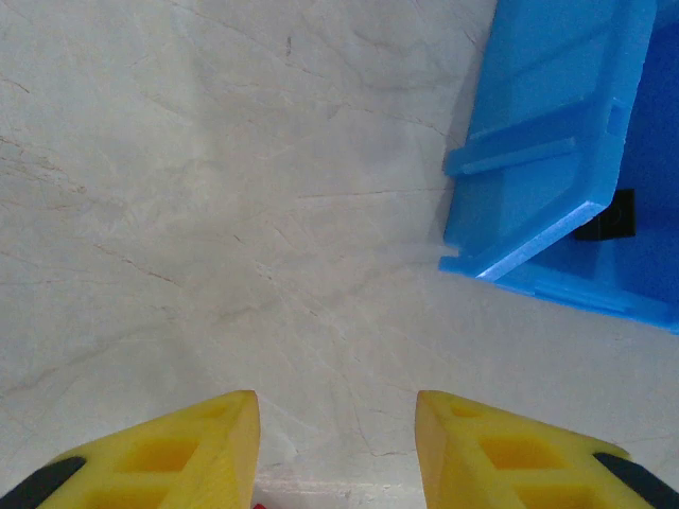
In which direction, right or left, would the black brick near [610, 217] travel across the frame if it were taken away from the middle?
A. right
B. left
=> A. right
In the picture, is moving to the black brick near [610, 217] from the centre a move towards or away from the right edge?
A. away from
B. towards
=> B. towards
